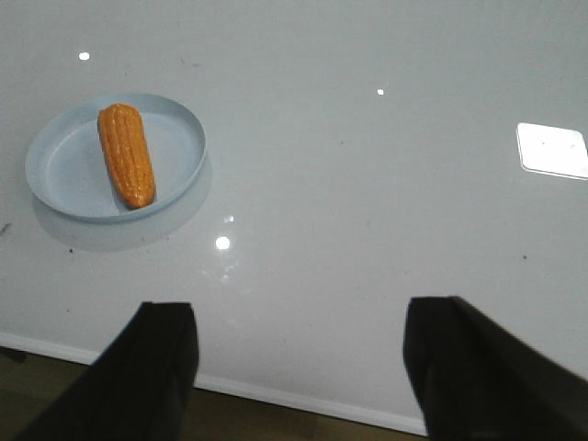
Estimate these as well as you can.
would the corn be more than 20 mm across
yes
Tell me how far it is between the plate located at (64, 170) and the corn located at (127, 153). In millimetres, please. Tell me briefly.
~88 mm
